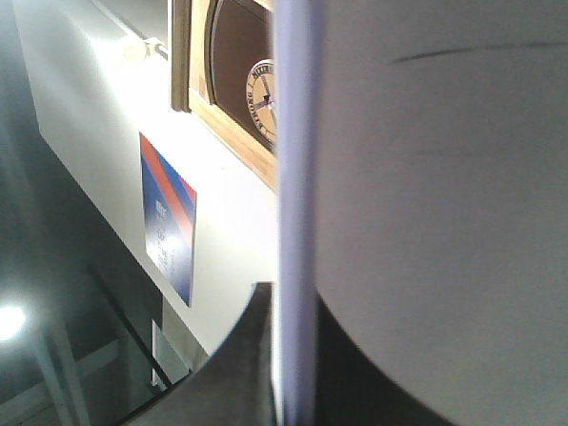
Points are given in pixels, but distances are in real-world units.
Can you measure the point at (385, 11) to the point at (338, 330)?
approx. 0.217 meters
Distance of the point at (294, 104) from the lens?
approx. 0.076 meters
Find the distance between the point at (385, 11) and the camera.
approx. 0.258 meters
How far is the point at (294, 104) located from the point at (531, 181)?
approx. 0.293 meters
